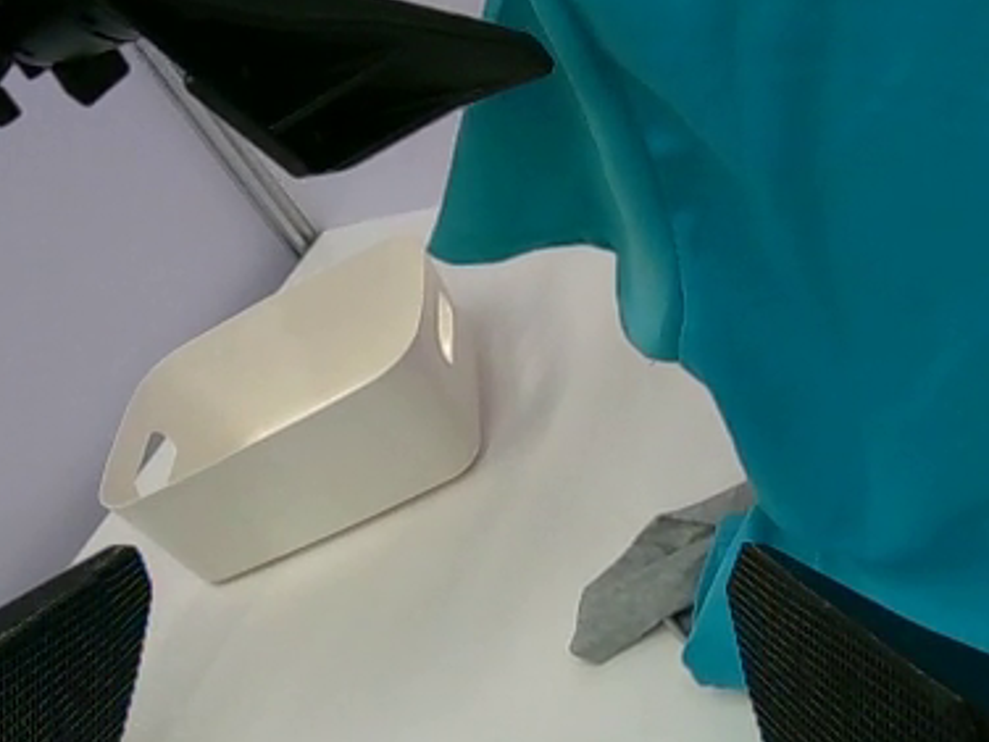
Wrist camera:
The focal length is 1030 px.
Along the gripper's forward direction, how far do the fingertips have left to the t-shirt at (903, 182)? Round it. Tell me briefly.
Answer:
Something like 0.14 metres.
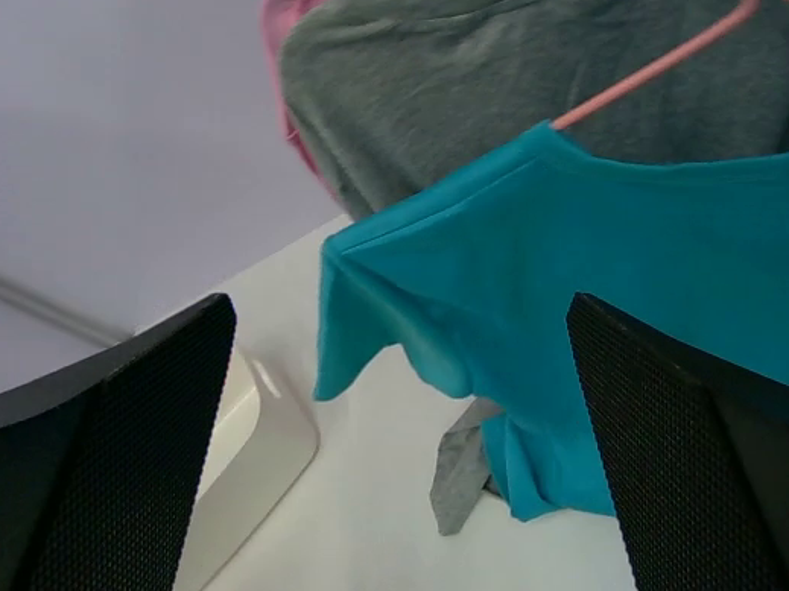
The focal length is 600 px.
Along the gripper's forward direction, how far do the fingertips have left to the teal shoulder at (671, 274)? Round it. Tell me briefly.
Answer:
Something like 0.08 metres.
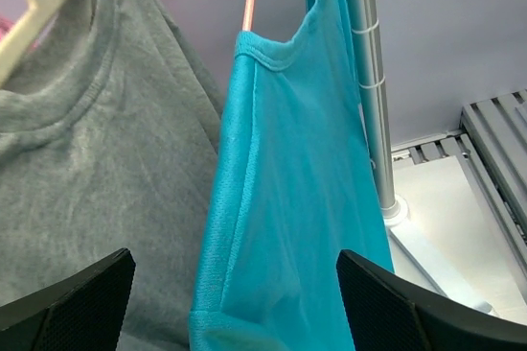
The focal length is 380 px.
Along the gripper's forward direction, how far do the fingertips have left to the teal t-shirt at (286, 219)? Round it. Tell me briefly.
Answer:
Something like 0.05 metres.
